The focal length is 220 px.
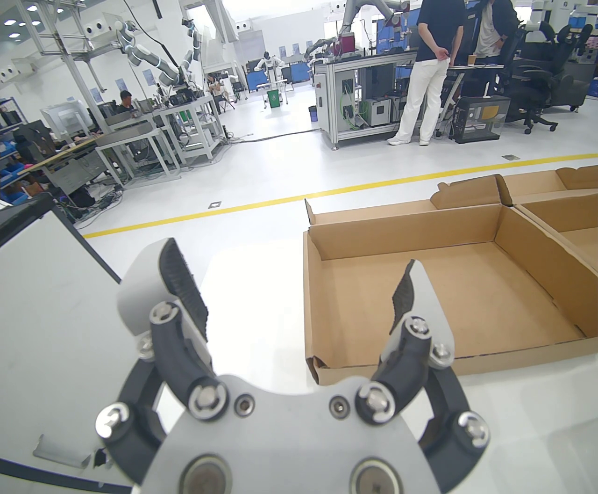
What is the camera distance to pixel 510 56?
82.21 inches

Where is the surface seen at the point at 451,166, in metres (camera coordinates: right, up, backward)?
(1.557, 0.810, -2.100)

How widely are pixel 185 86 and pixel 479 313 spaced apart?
4028 mm

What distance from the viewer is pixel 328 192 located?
6.991 ft

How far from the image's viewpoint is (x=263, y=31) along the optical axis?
16.417 ft

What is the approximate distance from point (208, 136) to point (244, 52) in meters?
3.843

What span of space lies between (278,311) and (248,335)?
56 mm

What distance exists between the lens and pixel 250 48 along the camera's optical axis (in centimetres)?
531.5

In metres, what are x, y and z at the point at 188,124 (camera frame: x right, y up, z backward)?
(-1.580, 1.925, -3.343)

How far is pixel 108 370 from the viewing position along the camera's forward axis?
0.434 meters

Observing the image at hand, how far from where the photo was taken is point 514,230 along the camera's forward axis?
0.313 metres

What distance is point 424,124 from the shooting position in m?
2.405

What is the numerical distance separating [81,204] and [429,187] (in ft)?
14.152

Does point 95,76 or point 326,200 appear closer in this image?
point 326,200

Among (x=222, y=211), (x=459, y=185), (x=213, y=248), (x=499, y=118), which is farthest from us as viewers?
(x=499, y=118)

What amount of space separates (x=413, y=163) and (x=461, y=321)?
2.449 metres

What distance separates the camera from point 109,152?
3219 mm

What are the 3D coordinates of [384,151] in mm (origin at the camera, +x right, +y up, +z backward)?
(1082, 1143, -2559)

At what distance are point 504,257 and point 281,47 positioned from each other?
691.4cm

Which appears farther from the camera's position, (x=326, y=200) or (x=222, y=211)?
(x=222, y=211)

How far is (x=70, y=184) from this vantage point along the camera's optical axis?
278.5cm

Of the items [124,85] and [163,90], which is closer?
[163,90]

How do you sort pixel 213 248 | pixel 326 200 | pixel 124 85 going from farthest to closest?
1. pixel 124 85
2. pixel 326 200
3. pixel 213 248
